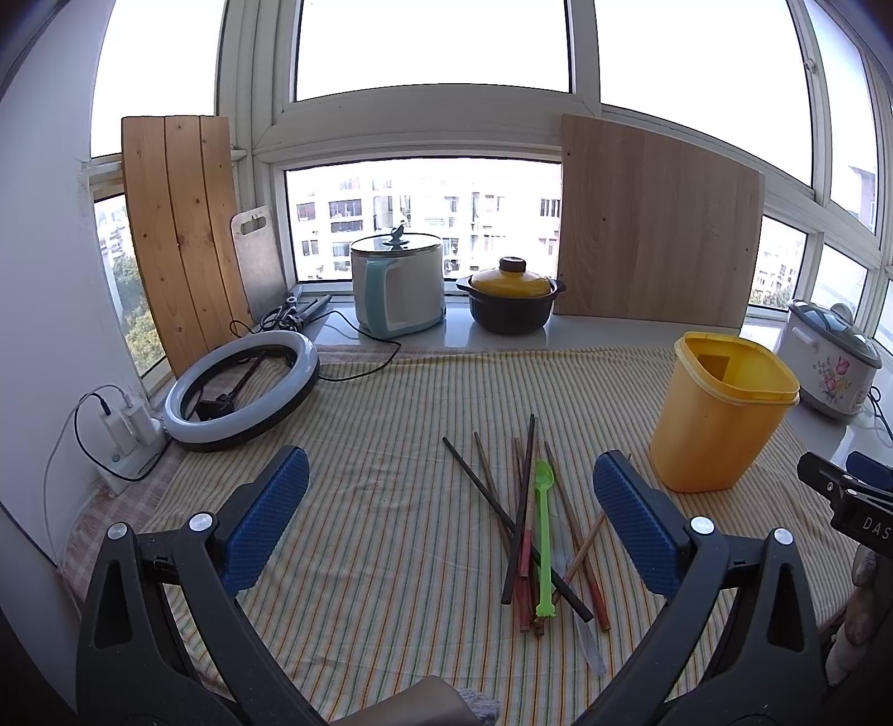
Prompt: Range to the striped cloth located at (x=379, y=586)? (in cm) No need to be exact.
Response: 22 centimetres

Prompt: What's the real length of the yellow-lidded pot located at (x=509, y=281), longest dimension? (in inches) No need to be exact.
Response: 5 inches

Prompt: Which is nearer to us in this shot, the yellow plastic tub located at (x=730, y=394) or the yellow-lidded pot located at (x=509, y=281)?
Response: the yellow plastic tub

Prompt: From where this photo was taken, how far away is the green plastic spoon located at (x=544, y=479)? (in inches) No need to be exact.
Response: 12 inches

